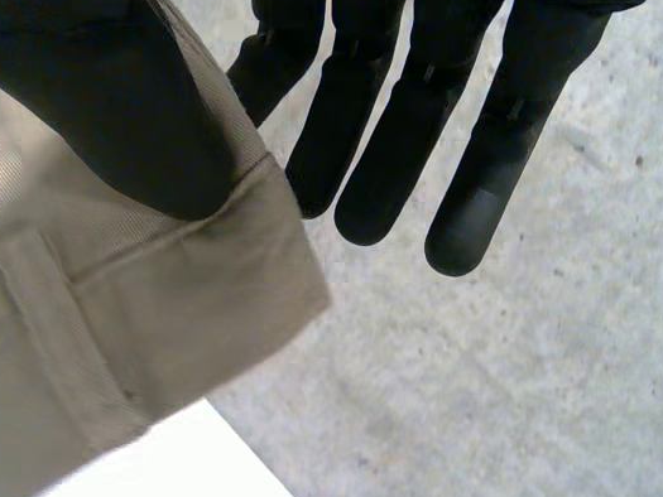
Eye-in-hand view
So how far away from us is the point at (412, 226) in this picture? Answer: The depth is 63.3 cm.
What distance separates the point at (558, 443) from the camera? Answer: Looks like 60.7 cm.
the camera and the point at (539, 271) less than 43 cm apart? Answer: Nope
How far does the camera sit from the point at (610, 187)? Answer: It's 59.4 cm away.
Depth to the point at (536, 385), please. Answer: Looks like 61.1 cm.
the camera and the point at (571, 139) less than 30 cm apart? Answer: Nope
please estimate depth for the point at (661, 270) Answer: 58.5 cm from the camera.
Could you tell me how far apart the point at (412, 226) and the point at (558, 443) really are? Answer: ~31.5 cm
